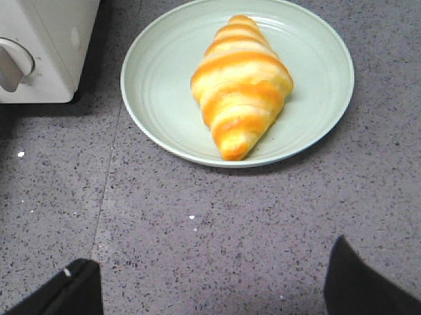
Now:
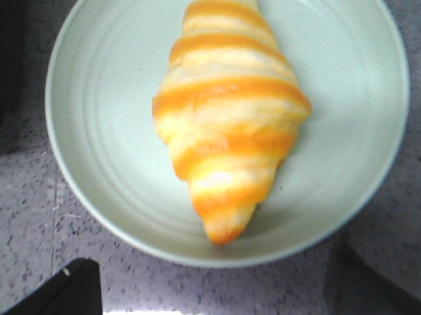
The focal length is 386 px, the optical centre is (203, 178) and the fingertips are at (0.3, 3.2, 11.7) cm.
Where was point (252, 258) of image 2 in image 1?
[253, 161]
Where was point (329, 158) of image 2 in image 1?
[305, 121]
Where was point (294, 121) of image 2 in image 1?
[283, 85]
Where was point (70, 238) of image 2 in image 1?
[121, 166]
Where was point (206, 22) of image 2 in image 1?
[230, 32]
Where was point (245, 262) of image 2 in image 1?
[248, 162]
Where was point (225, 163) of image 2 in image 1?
[238, 101]
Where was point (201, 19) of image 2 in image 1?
[227, 31]
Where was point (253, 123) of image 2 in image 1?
[257, 77]
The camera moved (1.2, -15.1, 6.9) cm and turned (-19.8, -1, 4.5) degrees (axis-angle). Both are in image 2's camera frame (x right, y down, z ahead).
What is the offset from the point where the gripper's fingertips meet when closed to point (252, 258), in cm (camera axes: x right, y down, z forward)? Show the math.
Match in image 1: (253, 161)
Lens distortion: small
Corrected for the turn = (253, 161) rotated by (19.8, 1, -4.5) degrees = (257, 15)
Disparity in y = 15 - 258 = -243 px
Pixels from centre = 15 - 178 = -163 px
Depth = (focal length × move down - pixels from centre × move ahead) / disparity = (386 × (-15.1) - (-163) × 6.9) / (-243) = (-5828.6 - (-1124.7)) / (-243) = -4703.9 / (-243) = 19.4 cm
Right of the camera = (x - centre x) × depth / focal length = (252 - 203) × 19.4 / 386 = 2.5 cm
Down from the camera = (y - centre y) × depth / focal length = (258 - 178) × 19.4 / 386 = 4.0 cm
Offset = (right, down, depth) - fingertips = (2.5, 4.0, 19.4) - (0.3, 3.2, 11.7) = (2.2, 0.8, 7.7) cm
Between the fingers? no
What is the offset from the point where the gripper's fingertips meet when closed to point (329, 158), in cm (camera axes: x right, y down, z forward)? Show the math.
Match in image 1: (305, 121)
Lens distortion: small
Corrected for the turn = (305, 121) rotated by (19.8, 1, -4.5) degrees = (315, -39)
Disparity in y = -39 - 158 = -197 px
Pixels from centre = -39 - 178 = -217 px
Depth = (focal length × move down - pixels from centre × move ahead) / disparity = (386 × (-15.1) - (-217) × 6.9) / (-197) = (-5828.6 - (-1497.3)) / (-197) = -4331.3 / (-197) = 22.0 cm
Right of the camera = (x - centre x) × depth / focal length = (329 - 203) × 22.0 / 386 = 7.2 cm
Down from the camera = (y - centre y) × depth / focal length = (158 - 178) × 22.0 / 386 = -1.1 cm
Offset = (right, down, depth) - fingertips = (7.2, -1.1, 22.0) - (0.3, 3.2, 11.7) = (6.9, -4.3, 10.3) cm
Between the fingers? no
